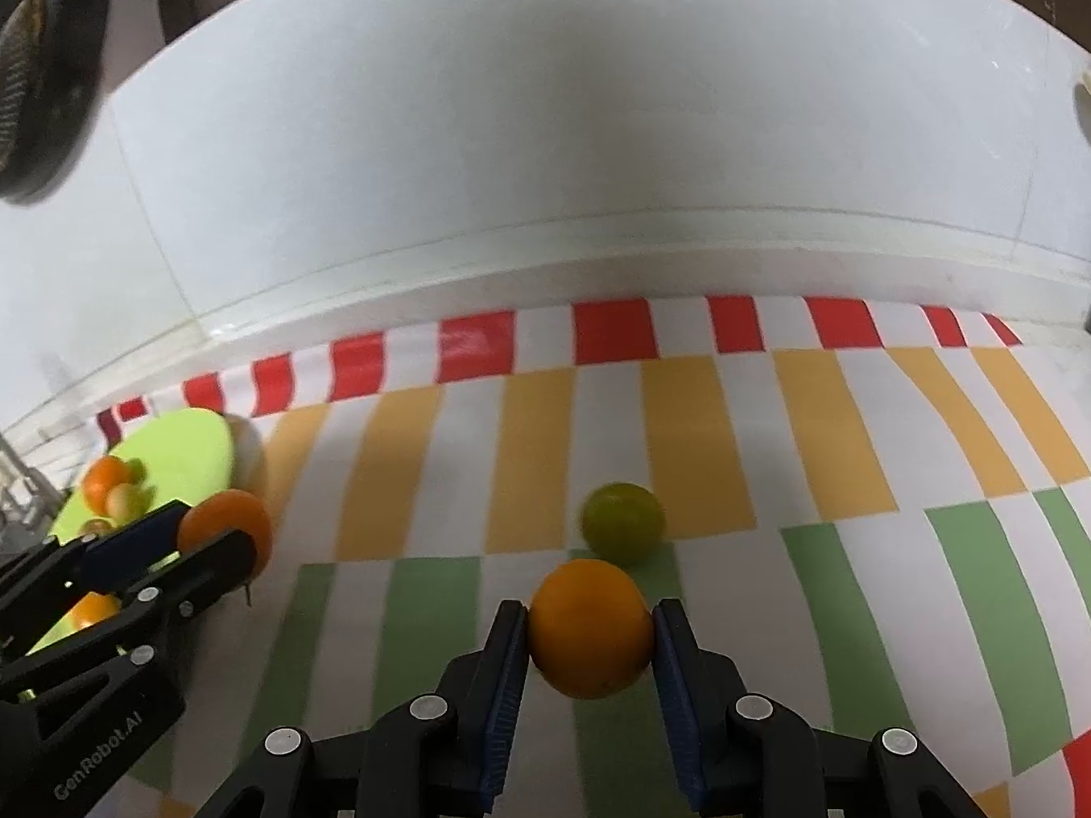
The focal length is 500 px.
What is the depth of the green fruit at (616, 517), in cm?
16.5
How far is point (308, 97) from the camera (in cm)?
16.3
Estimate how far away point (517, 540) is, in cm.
18.3
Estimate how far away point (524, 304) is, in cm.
25.6
